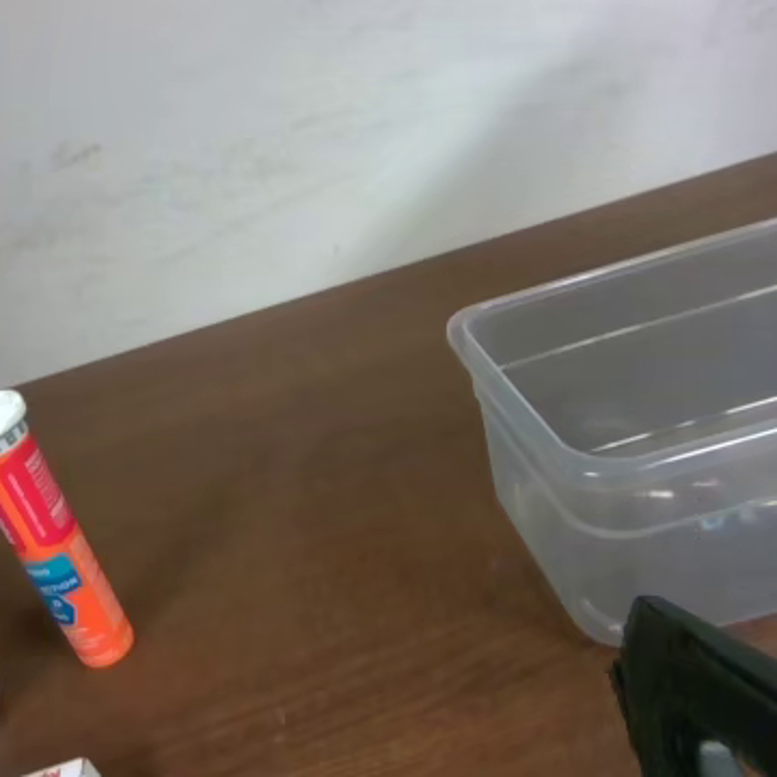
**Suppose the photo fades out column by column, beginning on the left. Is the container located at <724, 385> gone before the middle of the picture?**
No

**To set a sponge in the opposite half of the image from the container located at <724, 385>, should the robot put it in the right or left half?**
Left

